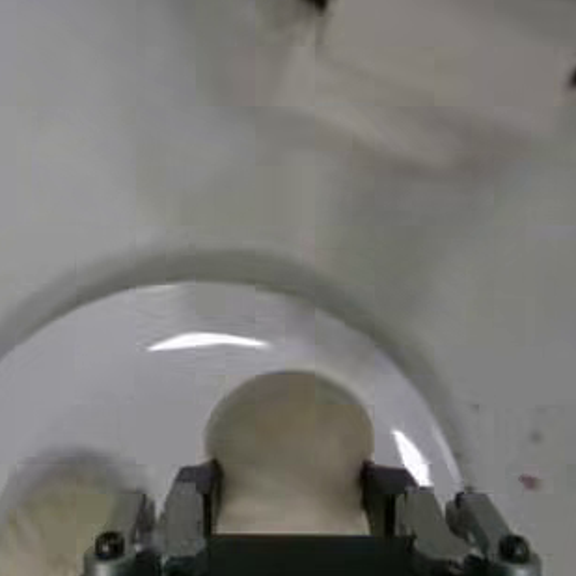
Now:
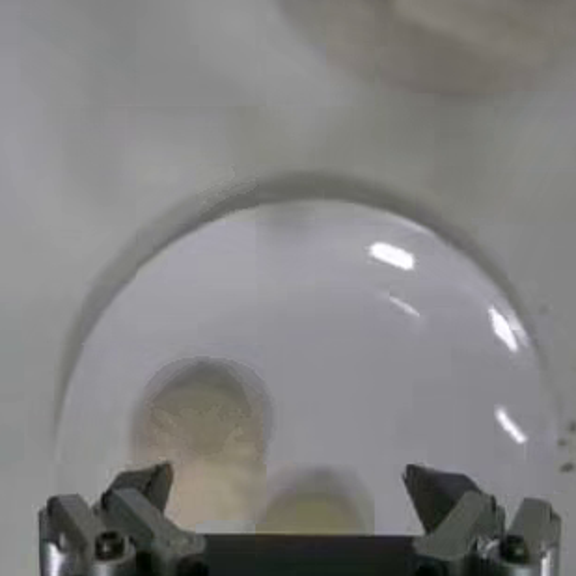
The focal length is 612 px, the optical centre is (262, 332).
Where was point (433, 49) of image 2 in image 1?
[372, 116]
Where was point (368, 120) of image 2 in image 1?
[292, 191]
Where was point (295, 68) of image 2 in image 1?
[214, 130]
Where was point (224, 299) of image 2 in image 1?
[109, 385]
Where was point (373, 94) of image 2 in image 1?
[300, 163]
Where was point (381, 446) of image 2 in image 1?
hidden
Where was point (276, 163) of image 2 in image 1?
[184, 234]
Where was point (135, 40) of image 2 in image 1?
[36, 90]
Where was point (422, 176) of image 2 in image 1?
[349, 256]
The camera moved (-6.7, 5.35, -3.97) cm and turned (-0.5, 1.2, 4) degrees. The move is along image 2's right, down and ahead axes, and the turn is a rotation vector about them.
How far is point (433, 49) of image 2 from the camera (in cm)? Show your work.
Match in image 1: (372, 116)
Lens distortion: small
With the camera's turn undone = (372, 116) rotated by (0.5, -1.2, -4) degrees = (344, 104)
Shift in x = 344 - 433 = -89 px
Pixels from centre = 344 - 262 = 82 px
Depth = (focal length * move right - pixels from centre * move ahead) / shift = (612 * (-6.7) - 82 * (-3.97)) / (-89) = (-4100.4 - (-325.54)) / (-89) = -3774.86 / (-89) = 42.4 cm
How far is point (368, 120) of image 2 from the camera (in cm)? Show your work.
Match in image 1: (292, 191)
Lens distortion: small
With the camera's turn undone = (292, 191) rotated by (0.5, -1.2, -4) degrees = (269, 184)
Shift in x = 269 - 368 = -99 px
Pixels from centre = 269 - 262 = 7 px
Depth = (focal length * move right - pixels from centre * move ahead) / shift = (612 * (-6.7) - 7 * (-3.97)) / (-99) = (-4100.4 - (-27.79)) / (-99) = -4072.61 / (-99) = 41.1 cm
